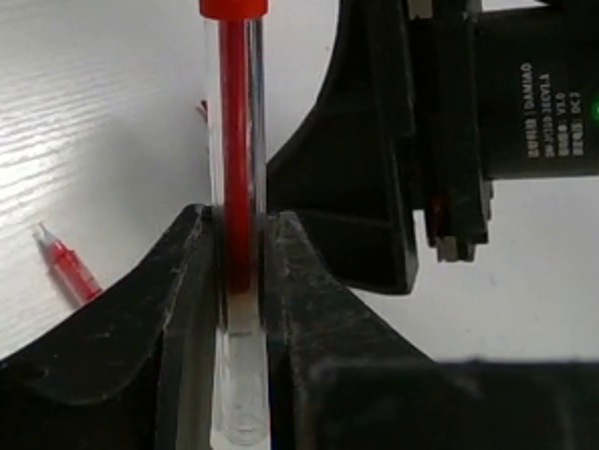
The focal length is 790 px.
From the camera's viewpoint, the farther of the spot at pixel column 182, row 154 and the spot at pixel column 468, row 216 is the spot at pixel column 182, row 154.
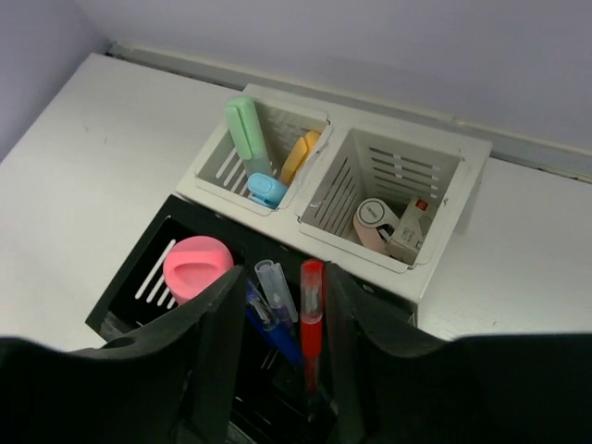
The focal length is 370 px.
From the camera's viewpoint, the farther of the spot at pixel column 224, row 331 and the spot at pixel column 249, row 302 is the spot at pixel column 249, row 302.
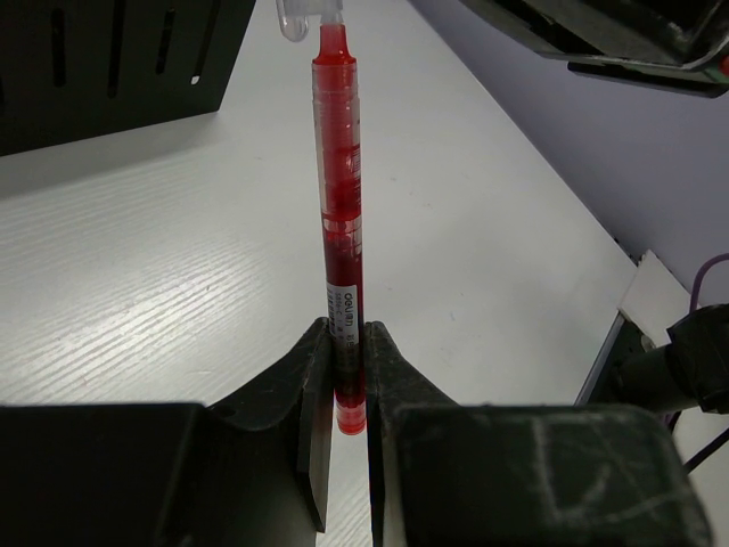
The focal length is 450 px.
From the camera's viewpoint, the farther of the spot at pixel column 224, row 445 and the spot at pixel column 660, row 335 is the spot at pixel column 660, row 335.
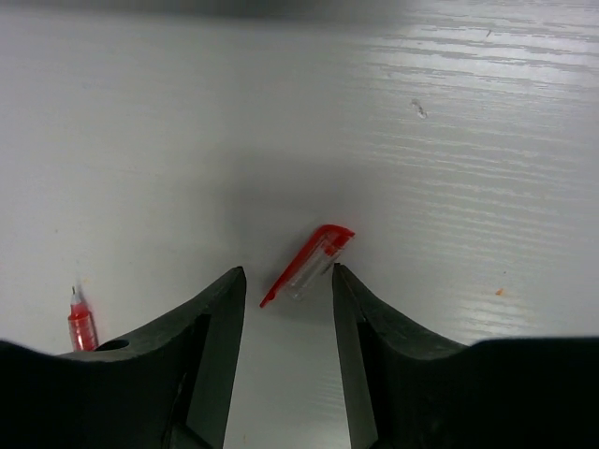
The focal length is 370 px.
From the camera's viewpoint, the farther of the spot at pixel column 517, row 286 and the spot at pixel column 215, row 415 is the spot at pixel column 517, row 286.
